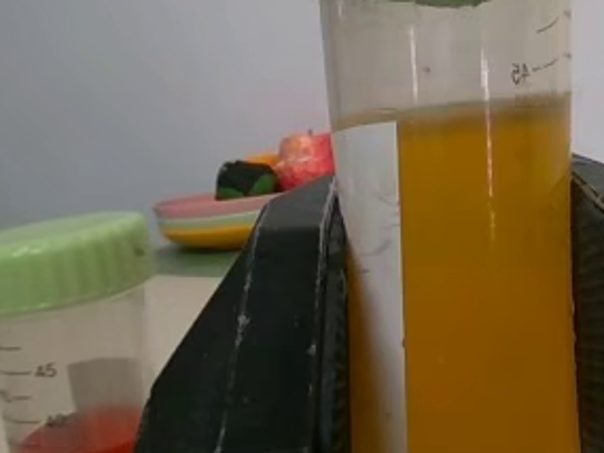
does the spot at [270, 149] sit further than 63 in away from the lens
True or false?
false

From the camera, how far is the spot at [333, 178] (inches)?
3.5 in

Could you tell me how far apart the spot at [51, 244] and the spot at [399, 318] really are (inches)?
3.3 in

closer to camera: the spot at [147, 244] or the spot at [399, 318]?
the spot at [399, 318]

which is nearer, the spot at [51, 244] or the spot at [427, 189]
the spot at [427, 189]

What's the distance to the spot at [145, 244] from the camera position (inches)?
6.3 in

